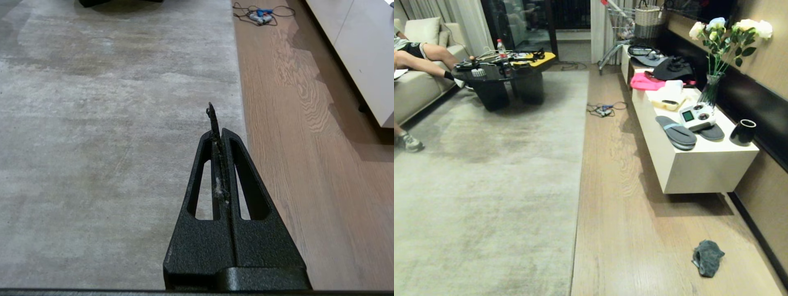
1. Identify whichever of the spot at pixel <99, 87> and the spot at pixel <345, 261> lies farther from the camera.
spot at pixel <99, 87>
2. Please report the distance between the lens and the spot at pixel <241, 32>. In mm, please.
1607
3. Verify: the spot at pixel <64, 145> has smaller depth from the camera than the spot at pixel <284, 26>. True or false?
true
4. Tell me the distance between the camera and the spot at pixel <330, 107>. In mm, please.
1180
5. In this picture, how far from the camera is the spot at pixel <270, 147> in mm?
1011
